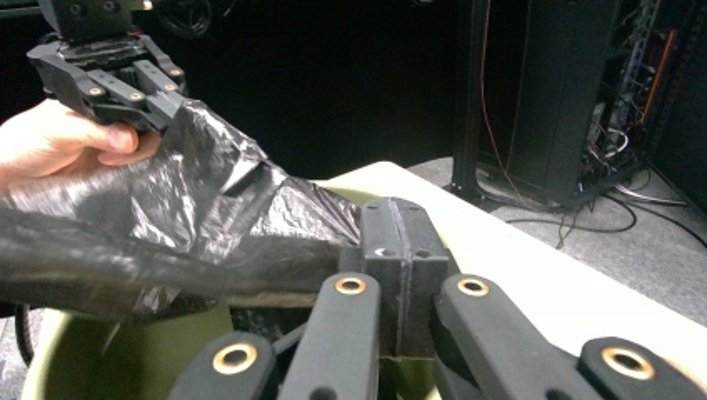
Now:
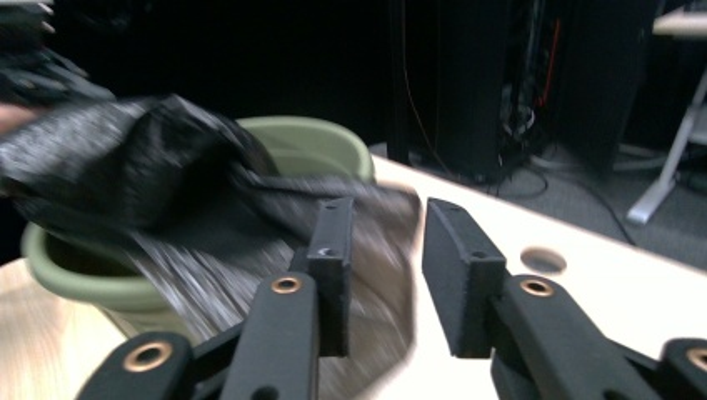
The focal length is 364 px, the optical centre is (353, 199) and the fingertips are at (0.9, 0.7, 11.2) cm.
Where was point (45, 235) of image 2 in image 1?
[63, 337]
